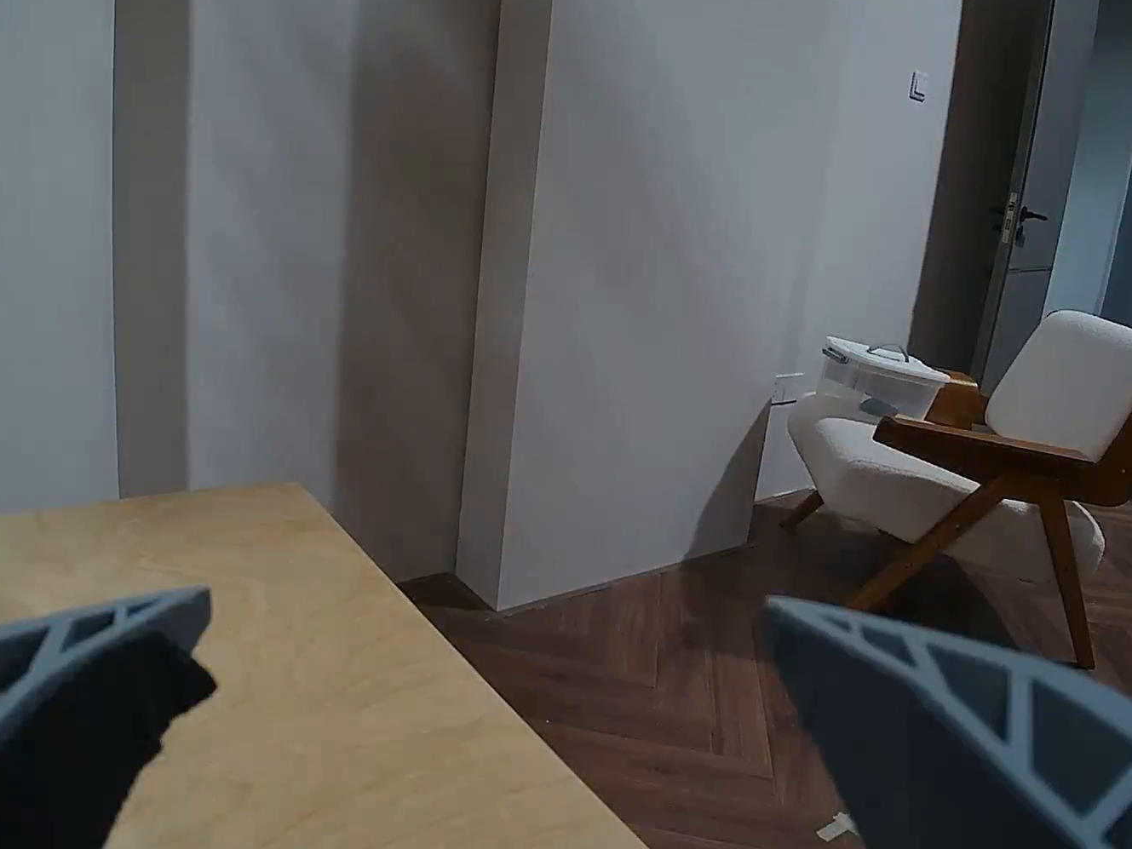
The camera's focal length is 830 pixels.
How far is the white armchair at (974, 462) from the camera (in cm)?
187.4
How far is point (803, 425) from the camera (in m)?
2.08
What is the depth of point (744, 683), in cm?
169.8
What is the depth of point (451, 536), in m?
1.99
